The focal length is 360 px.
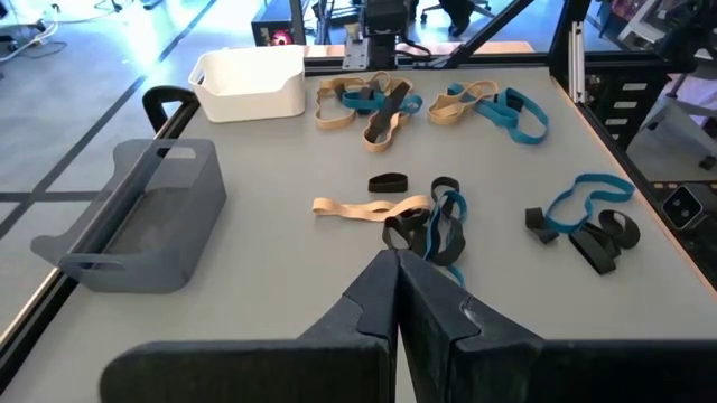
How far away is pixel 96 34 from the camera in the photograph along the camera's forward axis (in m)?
3.409

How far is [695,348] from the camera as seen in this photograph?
0.035 metres

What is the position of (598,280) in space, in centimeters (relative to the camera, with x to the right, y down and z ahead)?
(26.0, 8.2, 39.4)

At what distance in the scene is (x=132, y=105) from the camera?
8.026 ft

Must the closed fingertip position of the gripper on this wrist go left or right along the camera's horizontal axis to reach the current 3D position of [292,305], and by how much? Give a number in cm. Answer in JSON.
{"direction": "left", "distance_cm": 8.4}

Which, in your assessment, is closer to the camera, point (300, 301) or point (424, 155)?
point (300, 301)

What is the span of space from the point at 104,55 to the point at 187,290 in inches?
141.79

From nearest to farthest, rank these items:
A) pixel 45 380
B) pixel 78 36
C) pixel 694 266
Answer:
pixel 45 380
pixel 694 266
pixel 78 36

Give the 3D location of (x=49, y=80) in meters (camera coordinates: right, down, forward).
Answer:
(-2.409, -0.968, 2.773)

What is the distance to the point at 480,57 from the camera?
77.2cm

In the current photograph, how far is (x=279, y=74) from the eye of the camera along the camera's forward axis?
72.9 cm

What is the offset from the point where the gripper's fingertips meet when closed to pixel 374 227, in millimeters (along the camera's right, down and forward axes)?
(6, 10, 352)

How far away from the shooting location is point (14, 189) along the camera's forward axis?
6.114 feet

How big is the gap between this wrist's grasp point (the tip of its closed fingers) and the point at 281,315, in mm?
303

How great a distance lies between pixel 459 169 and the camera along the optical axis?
53.6 centimetres

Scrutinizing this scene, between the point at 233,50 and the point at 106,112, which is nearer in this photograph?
the point at 233,50

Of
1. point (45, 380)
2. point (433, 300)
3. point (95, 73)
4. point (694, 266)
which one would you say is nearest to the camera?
point (433, 300)

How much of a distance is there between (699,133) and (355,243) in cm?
187.2

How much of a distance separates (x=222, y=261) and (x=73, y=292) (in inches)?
6.57

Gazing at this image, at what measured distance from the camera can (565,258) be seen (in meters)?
0.417

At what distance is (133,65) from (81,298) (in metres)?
3.171

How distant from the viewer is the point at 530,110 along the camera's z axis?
63.1cm

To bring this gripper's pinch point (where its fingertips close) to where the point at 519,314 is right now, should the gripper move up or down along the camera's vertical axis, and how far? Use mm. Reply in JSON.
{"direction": "down", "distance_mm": 92}

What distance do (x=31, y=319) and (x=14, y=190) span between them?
2.084 m

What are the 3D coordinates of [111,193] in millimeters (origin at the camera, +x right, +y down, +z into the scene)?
(-319, -15, 459)

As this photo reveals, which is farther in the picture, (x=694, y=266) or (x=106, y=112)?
(x=106, y=112)

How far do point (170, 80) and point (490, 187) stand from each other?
9.365ft
